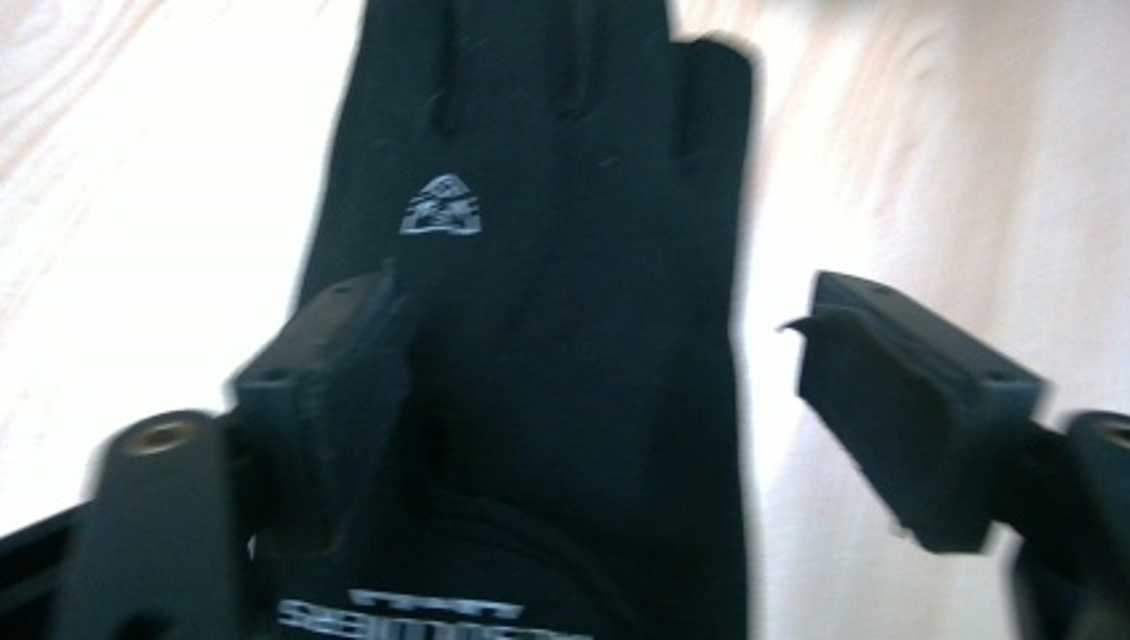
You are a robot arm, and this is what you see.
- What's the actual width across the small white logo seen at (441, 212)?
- 1.8cm.
